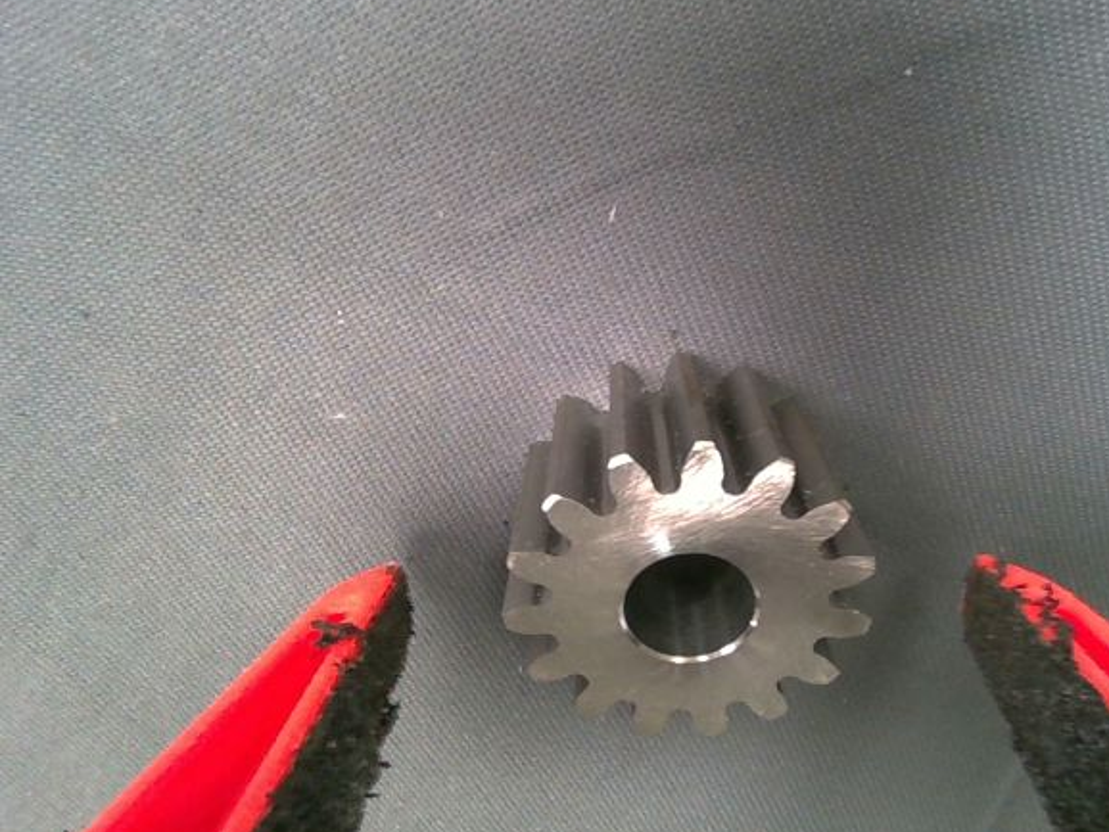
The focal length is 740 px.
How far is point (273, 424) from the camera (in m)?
0.101
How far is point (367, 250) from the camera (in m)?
0.092
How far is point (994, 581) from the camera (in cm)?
9.1
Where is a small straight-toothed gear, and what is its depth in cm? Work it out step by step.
Location: (641, 610)
Edges: (512, 533), (872, 558)
Size in pixels = √((872 - 512)² + (558 - 533)²) = 361 px
Actual size ≈ 4.3 cm
Distance from the camera = focal length · actual size / size in pixels = 740 · 4.3 / 361 = 8.8 cm
